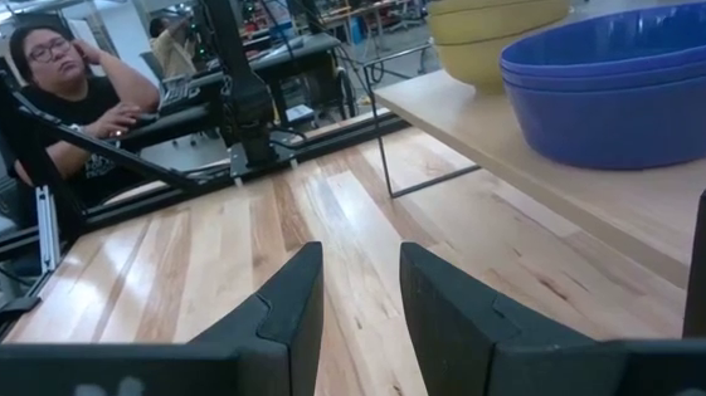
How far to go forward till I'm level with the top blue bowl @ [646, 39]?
17 cm or so.

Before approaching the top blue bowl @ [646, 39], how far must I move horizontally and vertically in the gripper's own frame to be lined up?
Go 19 cm to the right and 5 cm up.

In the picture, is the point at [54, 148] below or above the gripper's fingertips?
In the picture, the point at [54, 148] is above the gripper's fingertips.

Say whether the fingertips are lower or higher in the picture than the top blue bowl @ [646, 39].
The fingertips are lower in the picture.

